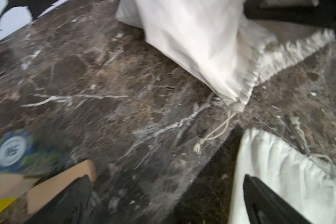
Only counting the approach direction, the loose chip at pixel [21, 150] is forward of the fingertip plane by 54 mm.
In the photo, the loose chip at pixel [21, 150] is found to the left of the gripper.
